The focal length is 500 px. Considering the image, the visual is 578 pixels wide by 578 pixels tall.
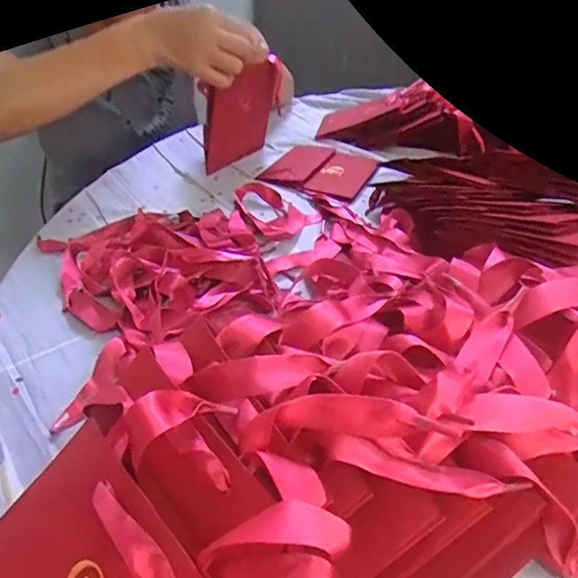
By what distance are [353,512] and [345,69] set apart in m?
1.130

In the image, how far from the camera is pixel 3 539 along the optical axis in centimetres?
26.0

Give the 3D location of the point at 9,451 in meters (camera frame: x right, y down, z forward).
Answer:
(-0.186, 0.109, 0.334)

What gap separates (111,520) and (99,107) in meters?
0.696

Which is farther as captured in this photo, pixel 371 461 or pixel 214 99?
pixel 214 99

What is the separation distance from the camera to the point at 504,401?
0.249 meters

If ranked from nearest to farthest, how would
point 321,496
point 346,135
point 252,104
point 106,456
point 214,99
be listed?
point 321,496 < point 106,456 < point 214,99 < point 252,104 < point 346,135

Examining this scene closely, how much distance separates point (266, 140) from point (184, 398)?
0.639 metres

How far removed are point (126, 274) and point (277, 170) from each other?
32.6 centimetres

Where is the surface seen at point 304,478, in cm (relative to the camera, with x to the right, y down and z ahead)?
(0.7, 8.7, 23.1)

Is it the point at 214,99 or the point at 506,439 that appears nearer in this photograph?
the point at 506,439

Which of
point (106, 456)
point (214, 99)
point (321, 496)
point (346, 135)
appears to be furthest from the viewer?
point (346, 135)

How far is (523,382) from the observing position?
0.893ft

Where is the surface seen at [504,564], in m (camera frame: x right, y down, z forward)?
(0.102, 0.131, 0.237)

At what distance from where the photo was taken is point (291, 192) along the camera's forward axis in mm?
662

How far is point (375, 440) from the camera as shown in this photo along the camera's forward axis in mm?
236

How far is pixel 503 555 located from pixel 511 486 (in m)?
0.038

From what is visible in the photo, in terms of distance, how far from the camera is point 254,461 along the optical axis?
237mm

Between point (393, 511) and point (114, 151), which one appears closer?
point (393, 511)

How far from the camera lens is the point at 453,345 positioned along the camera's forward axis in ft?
0.943

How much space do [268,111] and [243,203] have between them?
0.211 meters

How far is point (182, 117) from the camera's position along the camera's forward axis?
93.6 cm

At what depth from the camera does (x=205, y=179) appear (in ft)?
2.293
